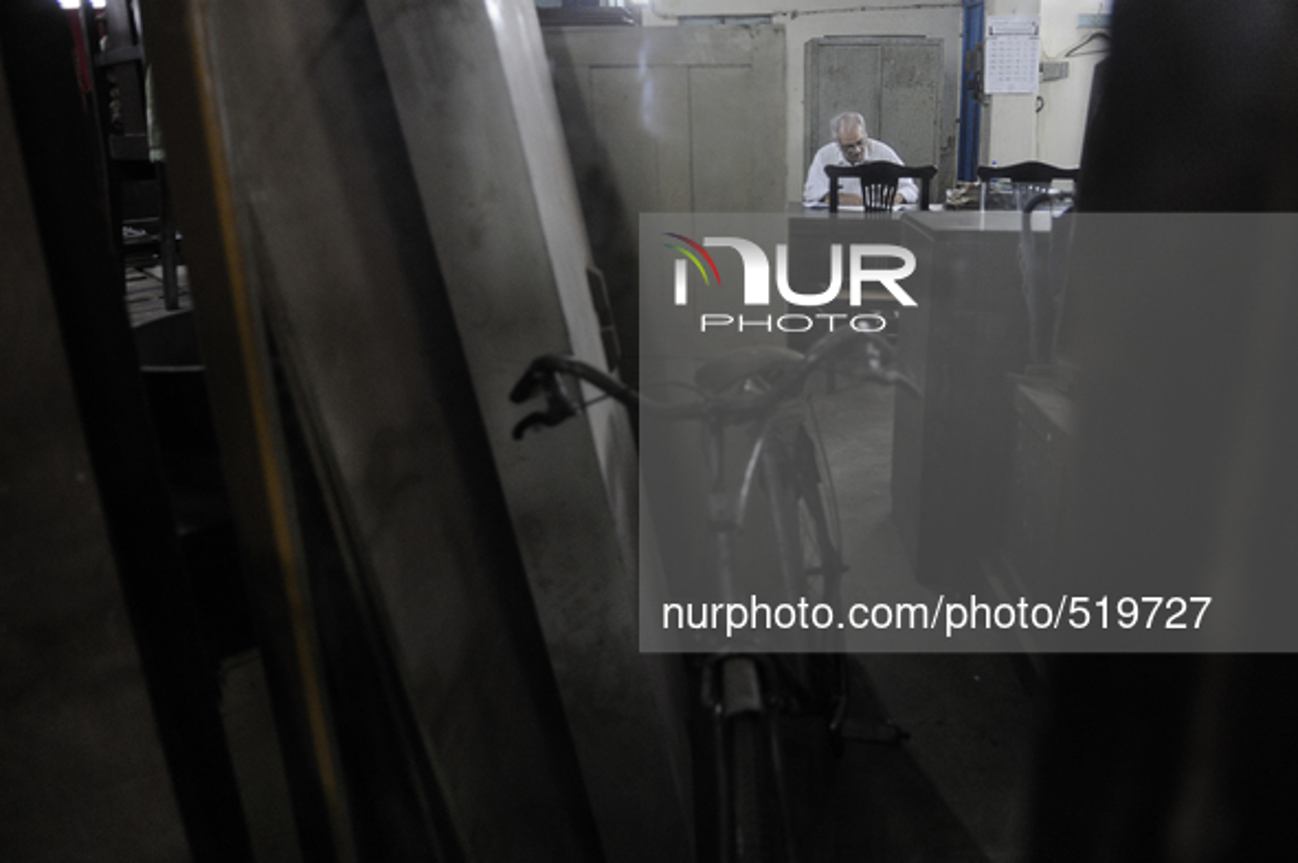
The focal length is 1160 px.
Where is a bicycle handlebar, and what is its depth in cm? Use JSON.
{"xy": [690, 409], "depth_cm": 167.1}
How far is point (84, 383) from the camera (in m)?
1.423
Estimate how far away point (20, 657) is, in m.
1.433
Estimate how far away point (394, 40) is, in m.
1.652
